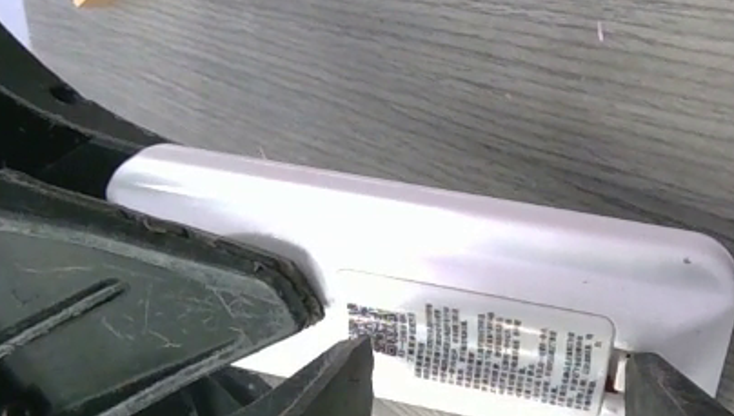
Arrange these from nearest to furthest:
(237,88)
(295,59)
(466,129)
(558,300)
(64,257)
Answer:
(558,300) < (64,257) < (466,129) < (295,59) < (237,88)

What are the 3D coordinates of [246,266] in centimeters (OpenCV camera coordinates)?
(-2.2, 1.1, 15.6)

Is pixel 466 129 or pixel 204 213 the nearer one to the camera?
pixel 204 213

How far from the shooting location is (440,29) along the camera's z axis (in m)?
0.209

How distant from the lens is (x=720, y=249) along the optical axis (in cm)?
13.6

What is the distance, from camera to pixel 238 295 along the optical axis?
158mm

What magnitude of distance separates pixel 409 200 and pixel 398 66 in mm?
86

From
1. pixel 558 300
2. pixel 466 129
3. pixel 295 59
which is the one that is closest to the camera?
pixel 558 300

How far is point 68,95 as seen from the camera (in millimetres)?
207

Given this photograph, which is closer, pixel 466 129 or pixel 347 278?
pixel 347 278

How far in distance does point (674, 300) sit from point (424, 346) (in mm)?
50

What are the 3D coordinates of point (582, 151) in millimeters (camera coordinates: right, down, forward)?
(49, -13, 175)

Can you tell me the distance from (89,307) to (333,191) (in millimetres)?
55

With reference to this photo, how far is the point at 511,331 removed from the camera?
14.7 cm

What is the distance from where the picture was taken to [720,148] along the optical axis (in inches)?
5.69

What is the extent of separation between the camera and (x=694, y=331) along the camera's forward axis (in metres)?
0.136

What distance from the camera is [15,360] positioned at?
0.593 ft

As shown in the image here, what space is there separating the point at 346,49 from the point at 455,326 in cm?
12.3

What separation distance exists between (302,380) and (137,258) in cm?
5.2

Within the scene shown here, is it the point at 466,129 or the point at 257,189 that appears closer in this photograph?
the point at 257,189

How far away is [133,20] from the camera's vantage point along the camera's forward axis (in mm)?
393

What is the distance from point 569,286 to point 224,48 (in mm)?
213

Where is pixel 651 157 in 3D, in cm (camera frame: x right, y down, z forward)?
(5.9, -1.1, 15.9)
